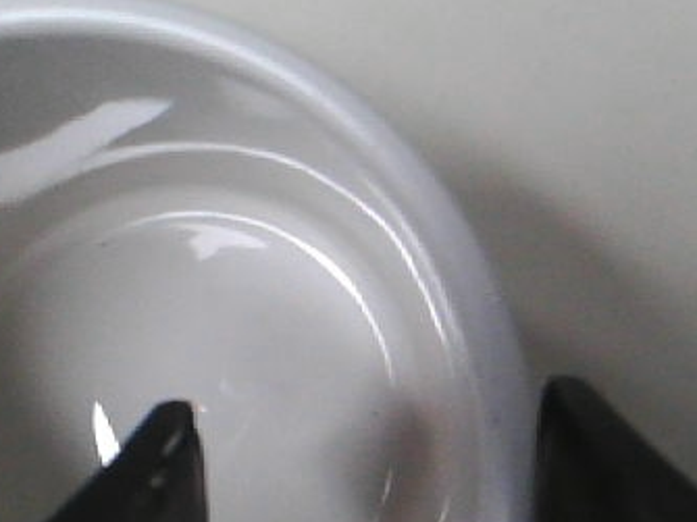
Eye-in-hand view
(1) what is distance of point (217, 167) to the camera
[mm]
Solution: 167mm
(2) Now find how far point (169, 473) is from point (681, 134). [mm]
Solution: 130mm
(3) Tell me the distance from the viewpoint to point (304, 102). [mm]
Solution: 115mm
(4) How much distance separates the camera from point (402, 354) (mm)?
Solution: 182mm
(5) the depth at point (192, 3) (mm)?
Solution: 195mm
